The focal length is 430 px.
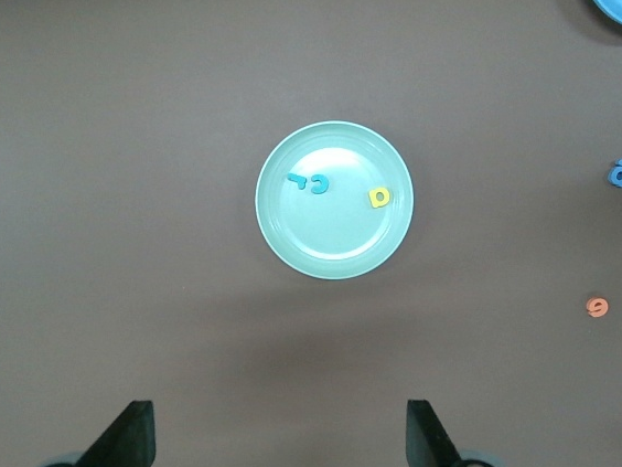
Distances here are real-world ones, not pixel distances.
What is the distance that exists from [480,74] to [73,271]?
1.933 ft

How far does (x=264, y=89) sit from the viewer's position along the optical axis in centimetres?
54.5

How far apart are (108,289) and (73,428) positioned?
211mm

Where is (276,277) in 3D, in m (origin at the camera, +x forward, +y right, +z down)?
(0.570, -0.046, 0.059)

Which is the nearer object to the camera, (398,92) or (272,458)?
(398,92)

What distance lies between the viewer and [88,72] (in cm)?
54.0

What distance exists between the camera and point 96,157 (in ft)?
1.809

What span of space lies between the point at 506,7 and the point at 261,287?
0.471m

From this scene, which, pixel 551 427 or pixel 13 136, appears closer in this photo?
pixel 13 136

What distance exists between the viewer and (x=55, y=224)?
0.559 m

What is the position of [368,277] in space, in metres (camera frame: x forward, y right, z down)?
(0.571, 0.077, 0.059)

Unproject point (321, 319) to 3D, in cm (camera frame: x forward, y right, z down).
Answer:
(57.5, 1.4, 11.7)

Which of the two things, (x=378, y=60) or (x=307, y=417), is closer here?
(x=378, y=60)

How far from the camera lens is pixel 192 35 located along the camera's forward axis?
0.537 meters

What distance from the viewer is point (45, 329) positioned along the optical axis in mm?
573

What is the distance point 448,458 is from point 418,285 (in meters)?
0.473

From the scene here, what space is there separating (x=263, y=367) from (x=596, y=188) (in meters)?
0.504

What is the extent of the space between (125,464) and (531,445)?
64.4 cm

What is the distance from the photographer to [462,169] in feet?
1.830

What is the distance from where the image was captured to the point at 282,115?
54.8cm

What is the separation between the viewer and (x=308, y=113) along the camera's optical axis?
0.548 m
